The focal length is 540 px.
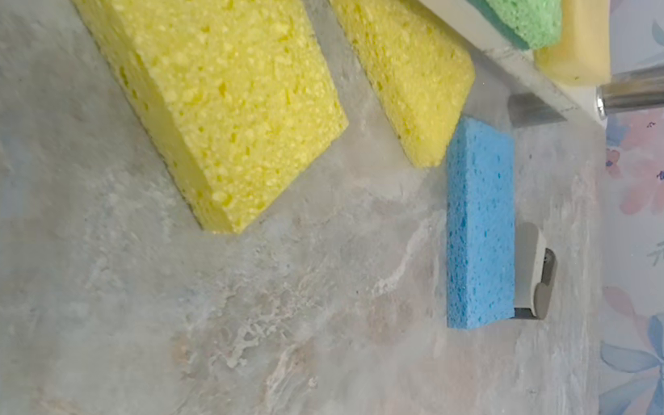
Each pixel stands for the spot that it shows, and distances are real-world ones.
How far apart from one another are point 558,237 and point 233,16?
41.4 centimetres

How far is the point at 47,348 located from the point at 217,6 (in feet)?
0.352

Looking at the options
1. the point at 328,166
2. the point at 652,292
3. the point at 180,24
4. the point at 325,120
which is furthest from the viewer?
the point at 652,292

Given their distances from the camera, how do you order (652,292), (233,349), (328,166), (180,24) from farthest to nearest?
(652,292) > (328,166) > (233,349) > (180,24)

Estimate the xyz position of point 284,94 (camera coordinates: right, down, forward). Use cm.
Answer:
(-1.6, -3.7, 20.4)

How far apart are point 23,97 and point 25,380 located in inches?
2.71

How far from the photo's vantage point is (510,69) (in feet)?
0.900

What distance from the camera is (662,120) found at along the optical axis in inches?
27.31

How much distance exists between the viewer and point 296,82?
0.685ft

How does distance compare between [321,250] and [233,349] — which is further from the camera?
[321,250]

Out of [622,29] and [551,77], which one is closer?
[551,77]

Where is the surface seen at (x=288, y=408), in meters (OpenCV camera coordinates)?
(-0.017, 0.078, 0.217)

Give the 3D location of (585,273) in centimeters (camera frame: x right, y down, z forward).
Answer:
(28.2, 6.9, 57.1)

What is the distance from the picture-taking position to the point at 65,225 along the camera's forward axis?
15.8 centimetres

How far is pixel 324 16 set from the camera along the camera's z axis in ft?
0.816

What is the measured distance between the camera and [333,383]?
0.784ft

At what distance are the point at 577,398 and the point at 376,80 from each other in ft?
1.432

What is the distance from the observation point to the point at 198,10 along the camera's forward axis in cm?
17.7

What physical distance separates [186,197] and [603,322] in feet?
2.205

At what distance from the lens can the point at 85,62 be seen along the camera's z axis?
0.167 m

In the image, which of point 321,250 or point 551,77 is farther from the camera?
point 551,77

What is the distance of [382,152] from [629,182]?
569mm

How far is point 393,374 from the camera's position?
276 mm
